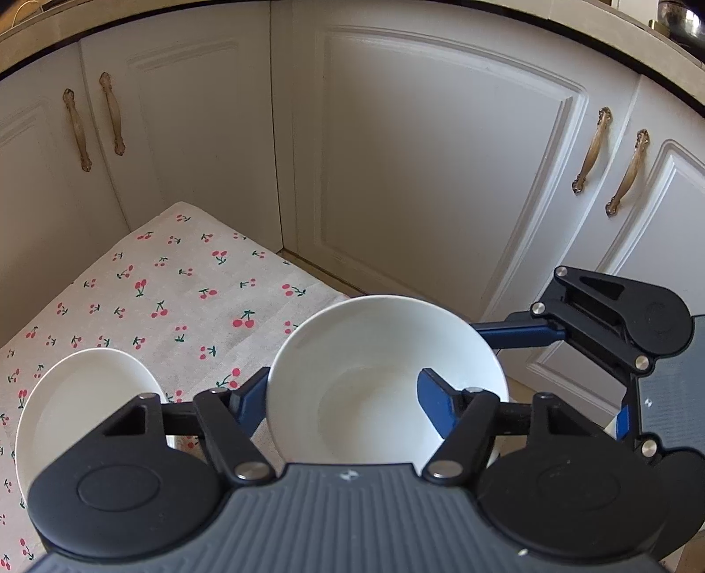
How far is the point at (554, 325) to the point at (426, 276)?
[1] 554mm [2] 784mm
1
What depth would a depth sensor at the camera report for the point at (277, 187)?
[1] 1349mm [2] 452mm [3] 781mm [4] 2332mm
3
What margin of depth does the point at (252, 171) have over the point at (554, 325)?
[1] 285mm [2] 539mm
2
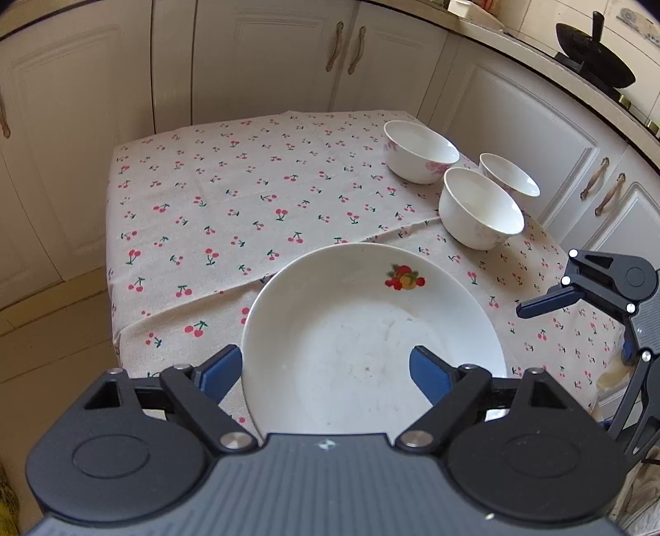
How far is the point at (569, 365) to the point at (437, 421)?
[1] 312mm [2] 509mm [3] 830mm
1
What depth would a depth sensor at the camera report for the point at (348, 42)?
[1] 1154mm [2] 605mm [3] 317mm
2
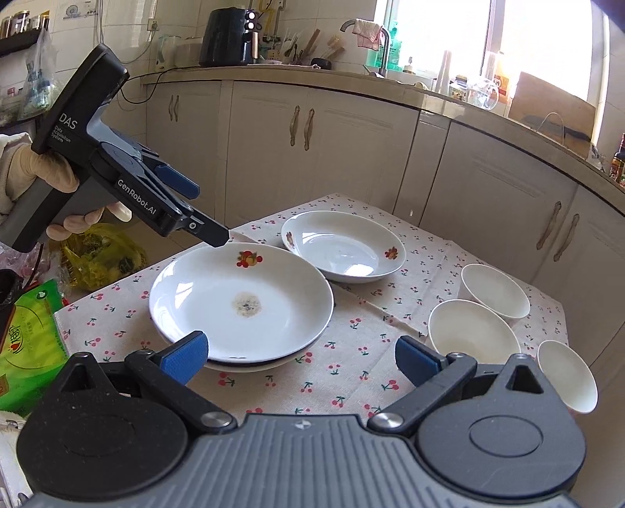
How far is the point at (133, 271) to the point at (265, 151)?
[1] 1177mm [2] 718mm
2
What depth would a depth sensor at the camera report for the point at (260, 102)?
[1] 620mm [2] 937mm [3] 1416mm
2
